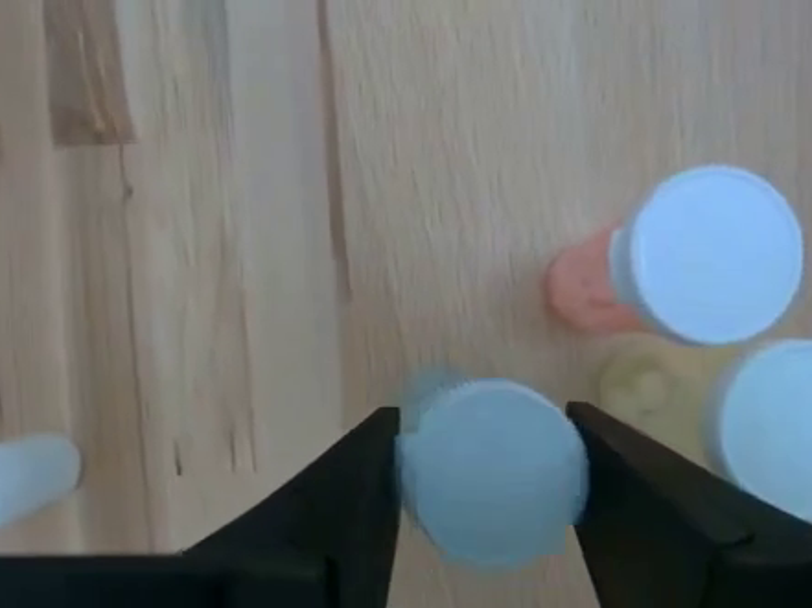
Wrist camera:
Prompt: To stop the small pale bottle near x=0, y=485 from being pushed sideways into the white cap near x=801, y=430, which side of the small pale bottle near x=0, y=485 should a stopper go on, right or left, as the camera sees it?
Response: Right

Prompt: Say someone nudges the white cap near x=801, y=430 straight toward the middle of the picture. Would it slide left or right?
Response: Left

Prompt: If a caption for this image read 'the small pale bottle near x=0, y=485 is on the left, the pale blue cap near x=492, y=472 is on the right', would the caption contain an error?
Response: No

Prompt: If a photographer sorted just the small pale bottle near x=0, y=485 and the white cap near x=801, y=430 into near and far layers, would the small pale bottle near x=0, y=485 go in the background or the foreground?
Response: The background

